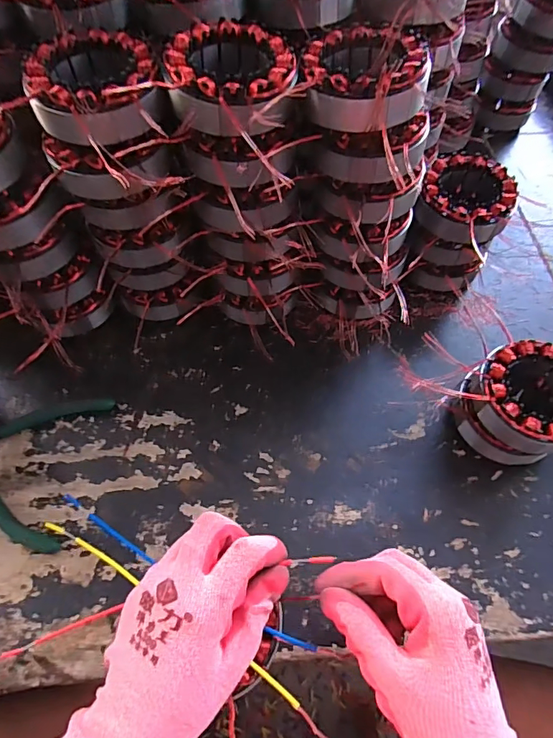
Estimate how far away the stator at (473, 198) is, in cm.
41.6
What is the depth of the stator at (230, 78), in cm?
30.1
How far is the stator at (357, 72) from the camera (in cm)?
30.6
